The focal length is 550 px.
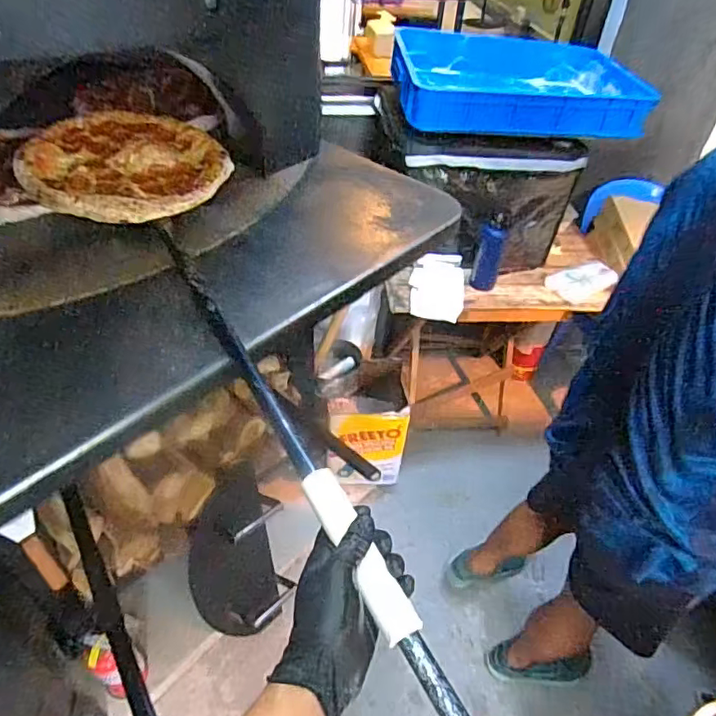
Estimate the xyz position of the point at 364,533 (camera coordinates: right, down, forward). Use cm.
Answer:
(0.5, 14.3, 44.6)

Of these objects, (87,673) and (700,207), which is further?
(87,673)

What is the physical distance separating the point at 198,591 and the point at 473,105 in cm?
132.5

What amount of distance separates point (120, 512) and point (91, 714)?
529 millimetres

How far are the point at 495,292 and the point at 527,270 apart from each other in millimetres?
144

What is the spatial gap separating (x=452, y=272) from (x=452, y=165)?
27.8 centimetres

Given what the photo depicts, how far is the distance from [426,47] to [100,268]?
3.926ft

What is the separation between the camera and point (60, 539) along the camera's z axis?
3.331 feet

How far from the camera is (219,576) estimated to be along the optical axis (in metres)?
1.32

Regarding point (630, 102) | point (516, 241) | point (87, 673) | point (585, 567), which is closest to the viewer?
point (585, 567)

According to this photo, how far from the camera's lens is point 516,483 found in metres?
1.94

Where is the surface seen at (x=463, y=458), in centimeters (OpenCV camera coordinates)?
(41.2, 38.9, 212.6)

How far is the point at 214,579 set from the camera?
4.296ft

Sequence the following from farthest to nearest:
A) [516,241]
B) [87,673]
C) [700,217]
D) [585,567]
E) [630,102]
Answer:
[516,241] > [630,102] > [87,673] > [585,567] > [700,217]

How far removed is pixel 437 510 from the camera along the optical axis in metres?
1.80

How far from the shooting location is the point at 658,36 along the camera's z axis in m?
1.71

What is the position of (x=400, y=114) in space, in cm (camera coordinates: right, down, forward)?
(10.4, -59.0, 132.6)

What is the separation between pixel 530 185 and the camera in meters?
1.42

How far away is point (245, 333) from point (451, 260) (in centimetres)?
99.2

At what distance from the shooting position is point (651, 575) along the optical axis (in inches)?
32.26

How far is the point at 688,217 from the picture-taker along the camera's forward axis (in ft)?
2.09

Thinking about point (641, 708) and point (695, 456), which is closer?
point (695, 456)

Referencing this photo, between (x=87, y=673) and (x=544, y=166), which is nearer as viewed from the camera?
(x=87, y=673)
